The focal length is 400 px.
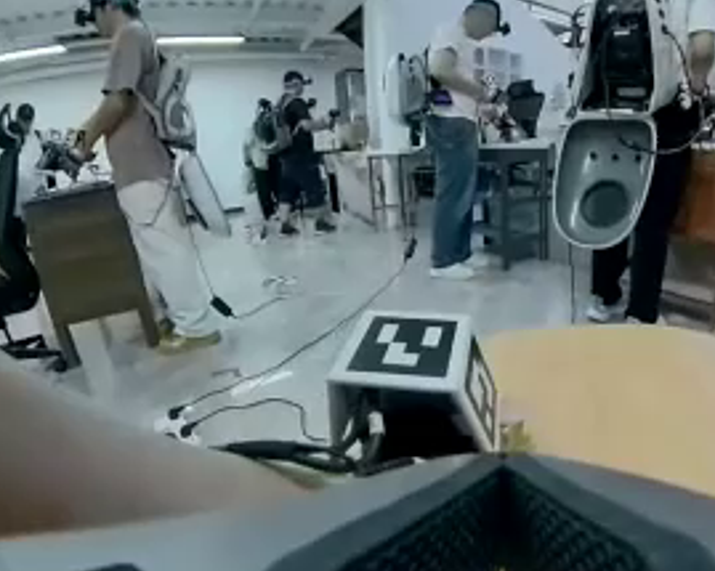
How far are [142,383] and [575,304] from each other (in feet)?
6.29

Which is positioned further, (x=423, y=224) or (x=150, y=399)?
(x=423, y=224)

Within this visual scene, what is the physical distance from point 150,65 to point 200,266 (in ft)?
2.81

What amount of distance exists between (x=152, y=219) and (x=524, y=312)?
5.375 ft

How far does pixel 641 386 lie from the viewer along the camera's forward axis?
1.332 feet

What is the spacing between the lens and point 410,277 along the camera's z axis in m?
2.47

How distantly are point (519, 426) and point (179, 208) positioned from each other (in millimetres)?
1704

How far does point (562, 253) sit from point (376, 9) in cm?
313.3

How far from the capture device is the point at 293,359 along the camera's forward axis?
1.67 m

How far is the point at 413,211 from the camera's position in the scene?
3823 millimetres

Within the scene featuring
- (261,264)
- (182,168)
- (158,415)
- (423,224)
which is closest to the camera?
(158,415)

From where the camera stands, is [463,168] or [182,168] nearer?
[182,168]

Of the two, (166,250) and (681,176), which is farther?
(166,250)

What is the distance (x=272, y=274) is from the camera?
9.463ft

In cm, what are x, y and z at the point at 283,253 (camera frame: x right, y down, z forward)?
(-62.3, -26.0, 349.1)

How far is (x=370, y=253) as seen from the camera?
312.9cm

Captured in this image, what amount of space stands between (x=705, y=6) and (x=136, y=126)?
6.811 ft

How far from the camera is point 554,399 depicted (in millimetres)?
432

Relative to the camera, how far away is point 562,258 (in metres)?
2.34

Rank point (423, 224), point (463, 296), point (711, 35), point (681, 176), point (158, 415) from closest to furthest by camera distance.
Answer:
1. point (711, 35)
2. point (681, 176)
3. point (158, 415)
4. point (463, 296)
5. point (423, 224)

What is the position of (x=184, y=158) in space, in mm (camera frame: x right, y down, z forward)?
(-728, -502, 1663)

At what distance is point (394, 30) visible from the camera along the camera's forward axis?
3610 millimetres

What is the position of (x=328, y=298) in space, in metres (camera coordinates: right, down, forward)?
(-0.161, 0.073, 2.294)
